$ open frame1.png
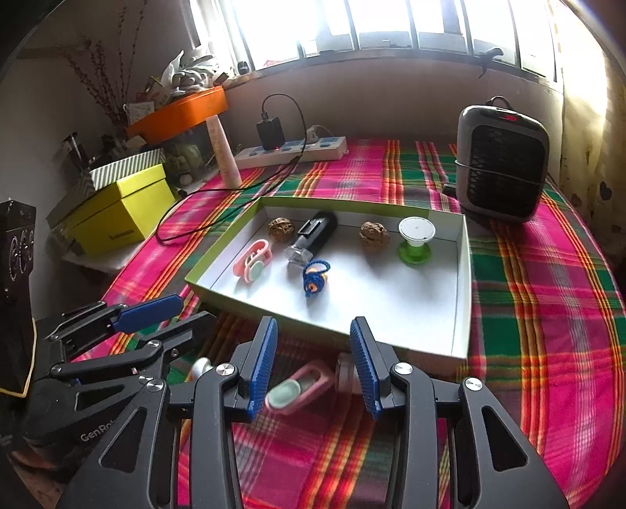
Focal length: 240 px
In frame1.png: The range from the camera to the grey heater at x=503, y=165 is 7.1 inches.
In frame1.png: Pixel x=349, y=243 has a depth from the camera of 9.8 inches.
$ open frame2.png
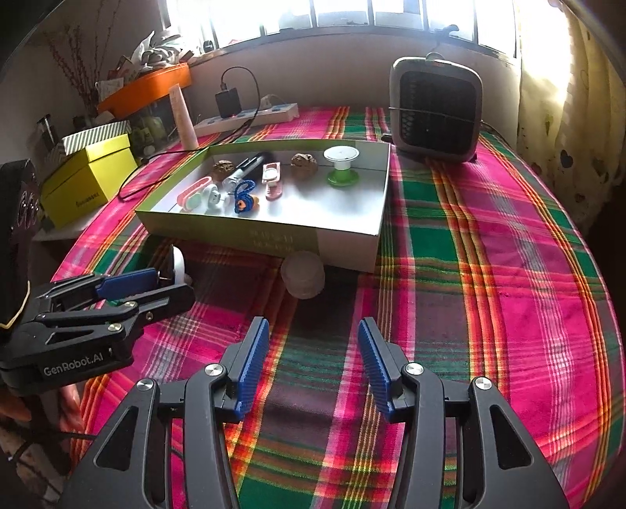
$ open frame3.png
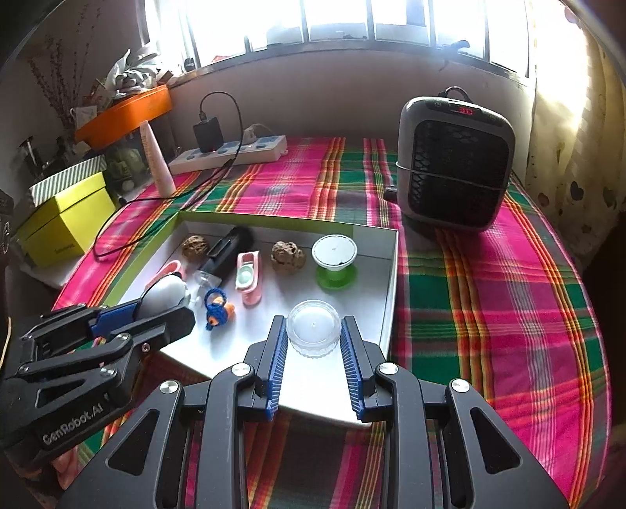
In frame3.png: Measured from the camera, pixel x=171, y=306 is 4.6 inches away.
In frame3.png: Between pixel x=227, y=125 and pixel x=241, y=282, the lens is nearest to pixel x=241, y=282.
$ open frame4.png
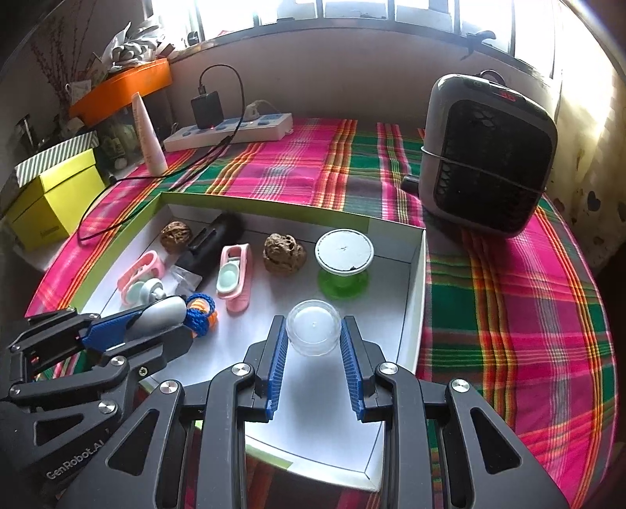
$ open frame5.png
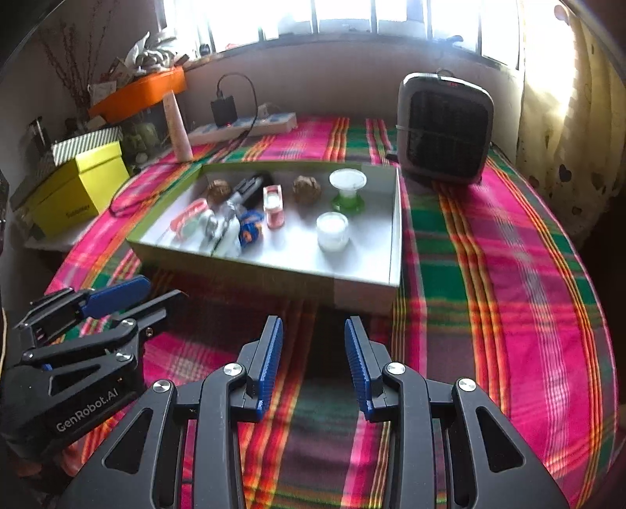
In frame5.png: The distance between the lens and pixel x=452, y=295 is 6.2 inches.
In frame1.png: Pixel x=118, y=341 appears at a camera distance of 8.6 inches.
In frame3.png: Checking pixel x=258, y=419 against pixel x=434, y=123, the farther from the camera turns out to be pixel x=434, y=123.
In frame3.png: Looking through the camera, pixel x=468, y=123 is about 5.7 inches away.
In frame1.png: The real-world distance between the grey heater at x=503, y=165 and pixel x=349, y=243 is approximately 7.8 inches.
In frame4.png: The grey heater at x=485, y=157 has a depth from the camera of 5.2 inches.
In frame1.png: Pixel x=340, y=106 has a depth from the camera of 19.1 inches.
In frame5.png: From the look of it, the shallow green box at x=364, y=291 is 5.4 inches from the camera.
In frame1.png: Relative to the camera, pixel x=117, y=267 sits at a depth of 13.3 inches.
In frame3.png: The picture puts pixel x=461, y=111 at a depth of 5.7 inches.
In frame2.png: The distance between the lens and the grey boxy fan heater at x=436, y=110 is 8.2 inches.
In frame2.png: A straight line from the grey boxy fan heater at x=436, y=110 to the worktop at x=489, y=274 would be 7.7 inches long.
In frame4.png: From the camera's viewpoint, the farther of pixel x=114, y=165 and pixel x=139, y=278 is pixel x=114, y=165.
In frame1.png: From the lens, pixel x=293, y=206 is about 11.1 inches away.
